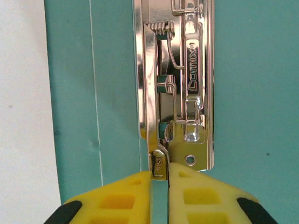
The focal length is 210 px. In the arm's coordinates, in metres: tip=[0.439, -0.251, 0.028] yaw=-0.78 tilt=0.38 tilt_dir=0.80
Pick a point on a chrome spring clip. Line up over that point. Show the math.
Chrome spring clip: pixel (175, 75)
Spot straight below the gripper: (159, 175)
Error right in the picture ≈ 0.008 m
Error up in the picture ≈ 0.045 m
Picture right, in the arm's axes = (cos(yaw), sin(yaw)) = (cos(-0.78), sin(-0.78)) = (0.711, -0.703)
Picture up, in the arm's axes = (-sin(yaw), cos(yaw)) = (0.703, 0.711)
Move = error right * picture right + error up * picture up = 0.008 * (0.711, -0.703) + 0.045 * (0.703, 0.711) = (0.037, 0.026) m
Target = tip + move = (0.439, -0.251) + (0.037, 0.026) = (0.476, -0.225) m
Length of the move = sqrt(0.037^2 + 0.026^2) = 0.045 m
Lined up before moving (within 0.02 m)? 0.045 >= 0.02, so no
